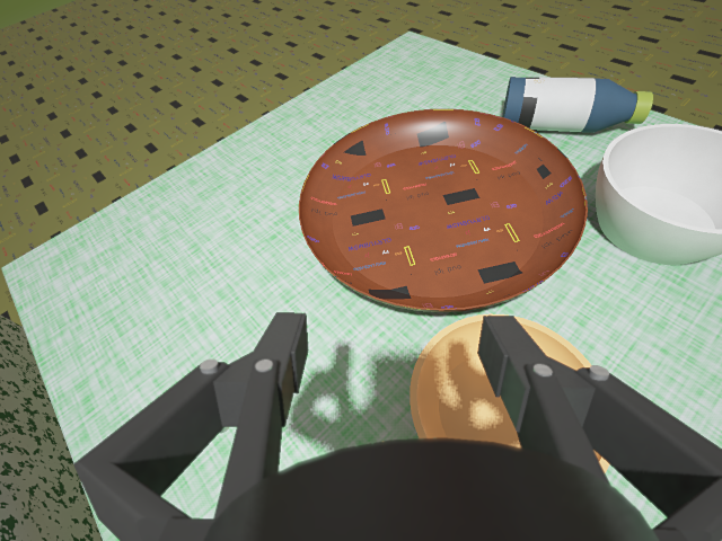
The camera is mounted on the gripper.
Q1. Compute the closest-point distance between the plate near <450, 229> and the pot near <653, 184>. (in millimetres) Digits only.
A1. 8

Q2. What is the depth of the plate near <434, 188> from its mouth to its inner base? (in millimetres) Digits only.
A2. 27

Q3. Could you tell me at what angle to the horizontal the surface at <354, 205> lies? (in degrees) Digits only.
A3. 0

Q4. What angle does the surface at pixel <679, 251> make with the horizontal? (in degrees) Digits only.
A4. 74

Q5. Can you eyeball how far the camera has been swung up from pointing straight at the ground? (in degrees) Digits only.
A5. 36

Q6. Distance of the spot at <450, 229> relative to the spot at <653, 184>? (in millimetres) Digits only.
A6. 191

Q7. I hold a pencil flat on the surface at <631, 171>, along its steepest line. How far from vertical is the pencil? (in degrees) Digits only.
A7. 21

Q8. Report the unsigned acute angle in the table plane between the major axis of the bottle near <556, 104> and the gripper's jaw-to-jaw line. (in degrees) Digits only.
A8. 14

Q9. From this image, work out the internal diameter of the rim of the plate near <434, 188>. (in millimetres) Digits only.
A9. 247

